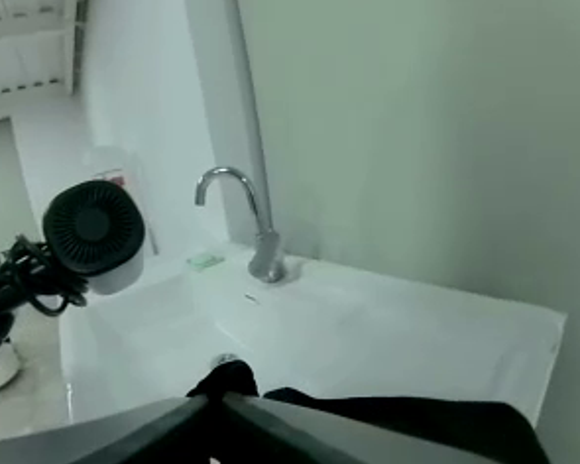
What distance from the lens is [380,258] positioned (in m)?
0.67

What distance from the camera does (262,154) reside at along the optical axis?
0.88 metres

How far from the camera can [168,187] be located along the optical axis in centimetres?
117.1

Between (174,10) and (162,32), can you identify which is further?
(162,32)

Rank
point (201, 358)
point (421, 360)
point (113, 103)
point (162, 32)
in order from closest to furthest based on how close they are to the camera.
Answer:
point (421, 360) → point (201, 358) → point (162, 32) → point (113, 103)

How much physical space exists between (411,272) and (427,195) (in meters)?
0.16

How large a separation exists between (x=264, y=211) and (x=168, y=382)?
568 mm

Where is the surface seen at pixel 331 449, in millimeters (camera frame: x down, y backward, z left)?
(56, -68, -13)

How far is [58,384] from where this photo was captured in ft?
4.19

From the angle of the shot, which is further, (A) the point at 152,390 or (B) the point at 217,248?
(B) the point at 217,248

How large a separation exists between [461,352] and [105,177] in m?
1.70

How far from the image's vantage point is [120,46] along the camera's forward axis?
1.25 m

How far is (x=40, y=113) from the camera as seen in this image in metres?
2.94

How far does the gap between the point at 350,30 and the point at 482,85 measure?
0.28 metres

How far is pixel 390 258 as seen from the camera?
25.60 inches

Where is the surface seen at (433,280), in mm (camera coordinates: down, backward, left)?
(92, -583, -288)

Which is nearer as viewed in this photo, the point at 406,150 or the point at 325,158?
the point at 406,150

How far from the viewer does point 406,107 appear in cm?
53.3

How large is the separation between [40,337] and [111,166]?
162.7cm

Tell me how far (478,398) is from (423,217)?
0.35 metres

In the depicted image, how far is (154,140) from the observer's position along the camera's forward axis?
1.16m

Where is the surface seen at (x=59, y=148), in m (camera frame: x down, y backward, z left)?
(-1.177, -3.138, 2.997)

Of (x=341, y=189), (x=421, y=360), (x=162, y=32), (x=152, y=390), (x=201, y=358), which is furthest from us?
(x=162, y=32)
